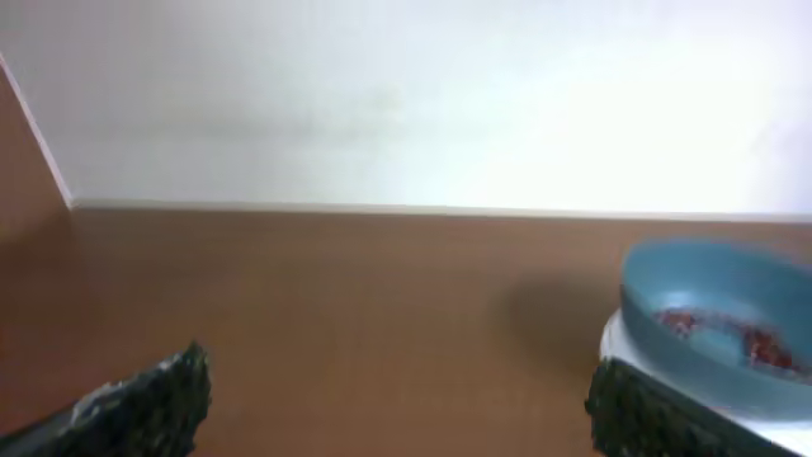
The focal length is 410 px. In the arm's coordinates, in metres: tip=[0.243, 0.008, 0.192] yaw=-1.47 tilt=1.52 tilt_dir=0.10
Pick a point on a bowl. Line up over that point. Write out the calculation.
Bowl: pixel (723, 283)
Going straight down, the gripper lands: below the image
Gap right in the image ~ 0.287 m
Gap up in the image ~ 0.234 m
Image right, in the arm's axes = (cos(yaw), sin(yaw)) = (cos(-1.47), sin(-1.47)) = (0.101, -0.995)
Image up, in the arm's axes = (-sin(yaw), cos(yaw)) = (0.995, 0.101)
Move = gap right * image right + gap up * image up = 0.287 * (0.101, -0.995) + 0.234 * (0.995, 0.101) = (0.262, -0.262) m
New position = tip + move = (0.243, 0.008) + (0.262, -0.262) = (0.505, -0.254) m
Length of the move = sqrt(0.262**2 + (-0.262)**2) = 0.371 m
Lined up already (within 0.02 m)? 0.371 >= 0.02, so no
